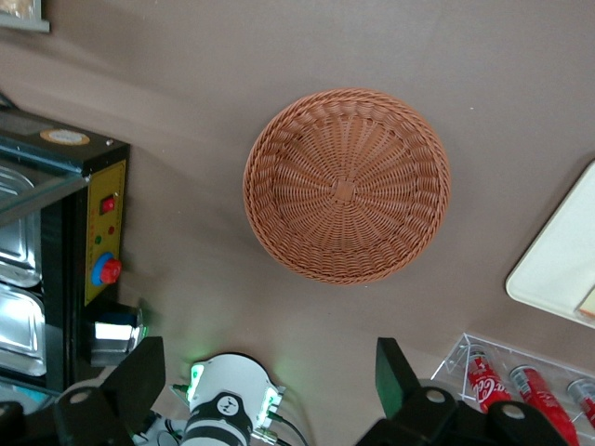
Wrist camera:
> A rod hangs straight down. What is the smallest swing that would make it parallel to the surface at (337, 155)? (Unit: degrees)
approx. 89 deg
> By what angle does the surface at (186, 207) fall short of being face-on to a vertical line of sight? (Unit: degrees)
approx. 0 deg
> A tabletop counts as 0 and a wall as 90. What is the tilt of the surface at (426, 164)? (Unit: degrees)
approx. 60 deg
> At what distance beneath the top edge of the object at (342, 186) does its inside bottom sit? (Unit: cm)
approx. 4.4 centimeters
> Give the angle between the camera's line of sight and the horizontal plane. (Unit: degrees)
approx. 65 deg
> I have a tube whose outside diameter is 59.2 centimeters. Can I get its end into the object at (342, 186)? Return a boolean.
false
